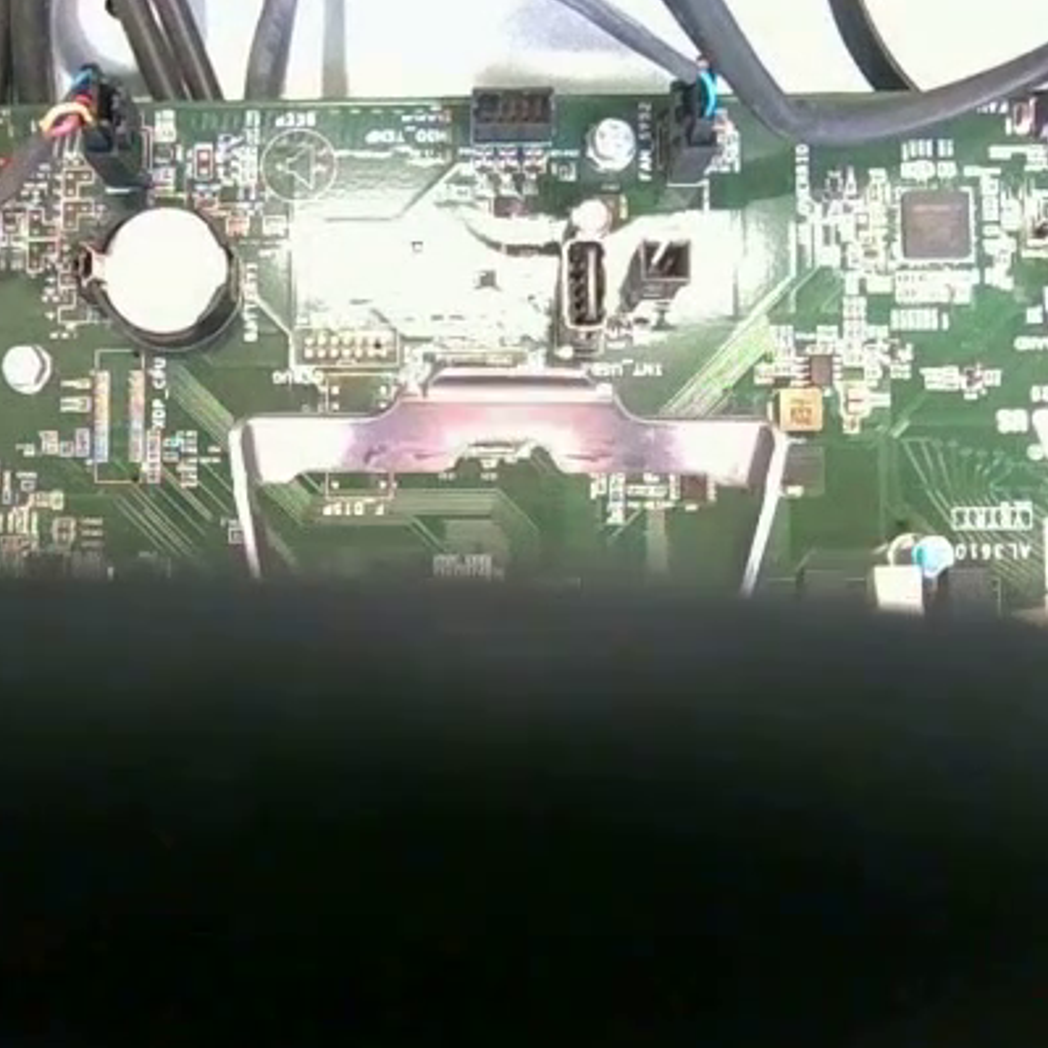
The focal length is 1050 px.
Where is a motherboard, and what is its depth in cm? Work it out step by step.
Location: (534, 334)
Opposite edges: (603, 581), (629, 98)
Apparent span = √((629 − 603)² + (581 − 98)²) = 484 px
True span ≈ 7.8 cm
Depth = focal length × true span / apparent span = 1050 × 7.8 / 484 = 16.9 cm
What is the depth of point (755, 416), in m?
0.164
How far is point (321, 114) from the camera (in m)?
0.168
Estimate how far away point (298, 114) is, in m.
0.169
